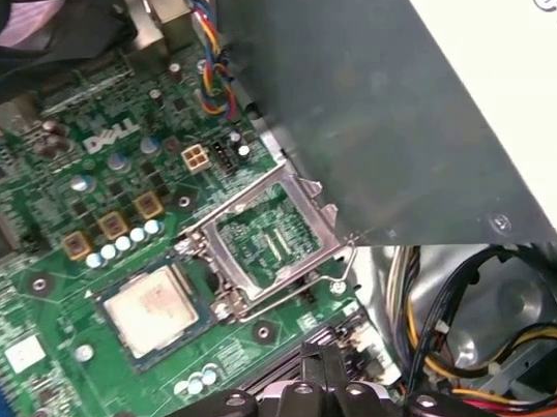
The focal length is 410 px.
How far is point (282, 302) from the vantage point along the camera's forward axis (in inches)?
8.11

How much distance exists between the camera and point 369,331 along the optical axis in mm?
192

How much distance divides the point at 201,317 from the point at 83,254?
6.1 cm

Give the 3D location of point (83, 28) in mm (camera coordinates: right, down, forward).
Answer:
(-69, -64, 145)

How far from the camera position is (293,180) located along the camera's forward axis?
18.6 cm

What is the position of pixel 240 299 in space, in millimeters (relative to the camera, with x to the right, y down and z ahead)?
(-18, 44, 199)

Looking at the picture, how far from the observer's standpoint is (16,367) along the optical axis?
7.42 inches

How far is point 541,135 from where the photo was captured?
0.073m

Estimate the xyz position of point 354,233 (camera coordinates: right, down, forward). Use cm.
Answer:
(3.5, 1.1, 18.5)

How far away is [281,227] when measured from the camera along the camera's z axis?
0.210 meters

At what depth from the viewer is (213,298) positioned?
200mm

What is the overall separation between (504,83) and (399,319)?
5.94 inches

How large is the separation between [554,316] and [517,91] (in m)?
0.208

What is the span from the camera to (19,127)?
19.1cm

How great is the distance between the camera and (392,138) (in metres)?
0.108

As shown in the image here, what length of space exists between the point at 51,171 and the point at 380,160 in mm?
160

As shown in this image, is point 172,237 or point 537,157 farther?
point 172,237

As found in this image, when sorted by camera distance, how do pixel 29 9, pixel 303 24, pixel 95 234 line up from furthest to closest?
pixel 95 234 > pixel 29 9 > pixel 303 24

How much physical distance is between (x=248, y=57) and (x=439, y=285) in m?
0.158

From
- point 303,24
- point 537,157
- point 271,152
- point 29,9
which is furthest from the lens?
point 271,152

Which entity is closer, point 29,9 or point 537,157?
point 537,157

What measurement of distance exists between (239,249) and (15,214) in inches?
4.17
